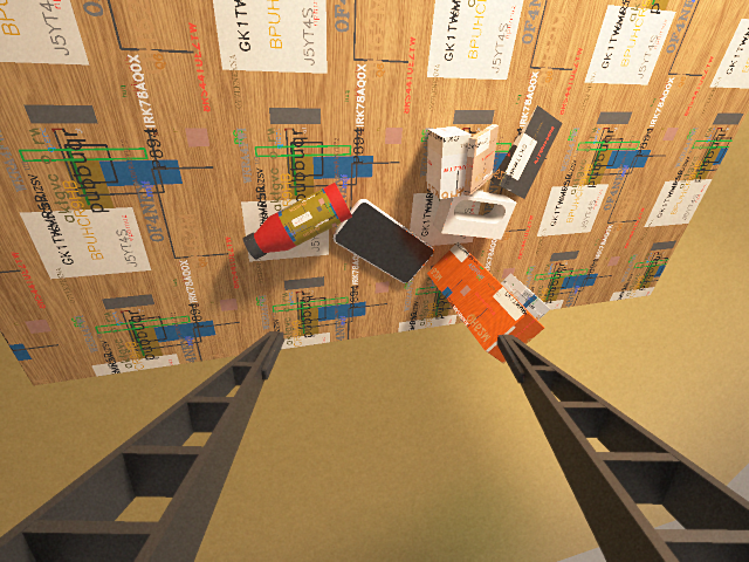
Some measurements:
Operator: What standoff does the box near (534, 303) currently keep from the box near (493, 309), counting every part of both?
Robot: 82 mm
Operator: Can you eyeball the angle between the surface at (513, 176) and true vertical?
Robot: 78°
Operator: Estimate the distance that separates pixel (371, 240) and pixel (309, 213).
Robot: 108 mm
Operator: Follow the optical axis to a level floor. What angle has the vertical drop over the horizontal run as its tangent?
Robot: 53°
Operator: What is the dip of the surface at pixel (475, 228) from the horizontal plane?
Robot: 0°
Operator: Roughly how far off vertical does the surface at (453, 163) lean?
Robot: 90°
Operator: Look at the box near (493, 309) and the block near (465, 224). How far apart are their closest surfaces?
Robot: 22 mm
